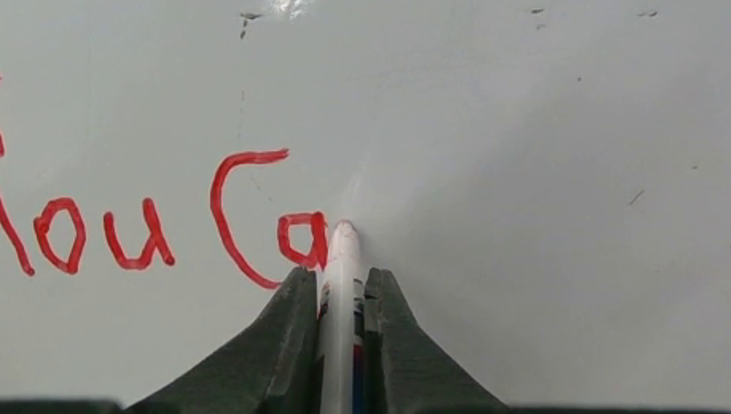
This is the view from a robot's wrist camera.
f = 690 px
which one closer to camera, pixel (105, 26) or pixel (319, 400)? pixel (319, 400)
the depth at pixel (601, 2)? 16.4 cm
depth check: pixel (324, 37) beyond pixel (561, 335)? (yes/no) no
depth of pixel (261, 282) 20.2 cm
what is distance of pixel (550, 290) to the camera 19.4 cm
